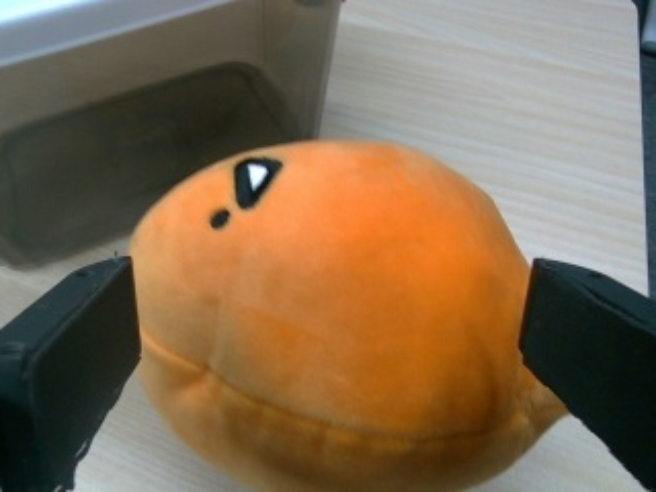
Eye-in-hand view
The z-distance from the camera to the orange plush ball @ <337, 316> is 103 mm.
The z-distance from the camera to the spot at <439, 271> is 107 mm.
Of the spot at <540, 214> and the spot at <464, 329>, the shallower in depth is the spot at <464, 329>.
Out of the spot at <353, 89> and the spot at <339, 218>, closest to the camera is the spot at <339, 218>.
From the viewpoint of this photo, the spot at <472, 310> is 108 mm away.
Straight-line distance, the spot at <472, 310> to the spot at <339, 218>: 38 mm.
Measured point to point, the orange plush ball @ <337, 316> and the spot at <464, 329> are 30 mm apart.
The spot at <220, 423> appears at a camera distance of 110 mm.
